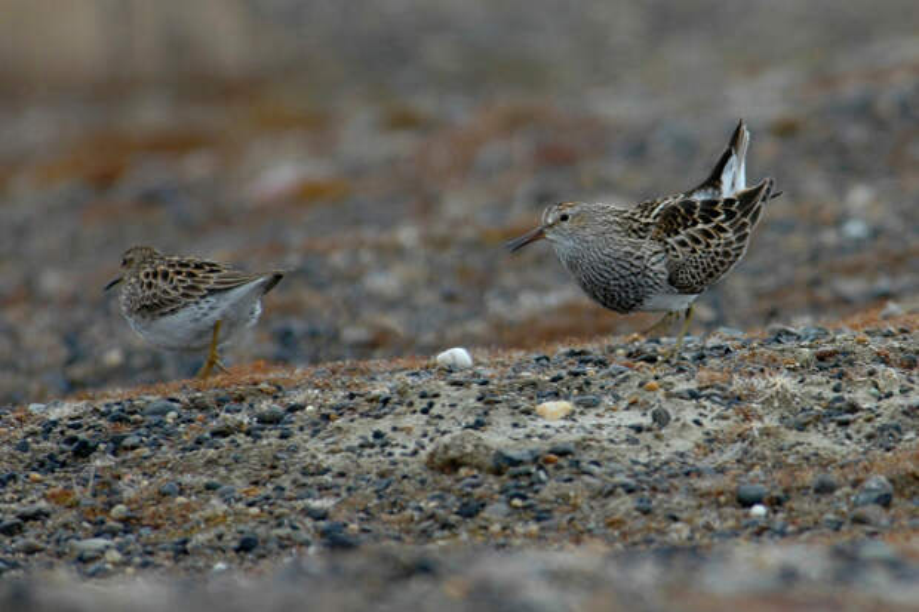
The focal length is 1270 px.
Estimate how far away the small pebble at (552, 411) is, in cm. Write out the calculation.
Edge pixels: (535, 410), (574, 409)
True size ≈ 36.2 cm
Size in pixels = sqrt((574 - 535)^2 + (410 - 409)^2) = 39 px
Depth = focal length * true size / size in pixels = 1270 * 36.2 / 39 = 1178.8 cm
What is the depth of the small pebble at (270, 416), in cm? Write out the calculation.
Edge pixels: (255, 419), (285, 412)
True size ≈ 30.4 cm
Size in pixels = sqrt((285 - 255)^2 + (419 - 412)^2) = 31 px
Depth = focal length * true size / size in pixels = 1270 * 30.4 / 31 = 1245.4 cm
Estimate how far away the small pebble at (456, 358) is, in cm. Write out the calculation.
Edge pixels: (434, 359), (472, 359)
True size ≈ 41.5 cm
Size in pixels = 472 - 434 = 38 px
Depth = focal length * true size / size in pixels = 1270 * 41.5 / 38 = 1387.0 cm
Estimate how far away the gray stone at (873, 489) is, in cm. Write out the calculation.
Edge pixels: (853, 497), (893, 497)
True size ≈ 31.8 cm
Size in pixels = 893 - 853 = 40 px
Depth = focal length * true size / size in pixels = 1270 * 31.8 / 40 = 1009.6 cm
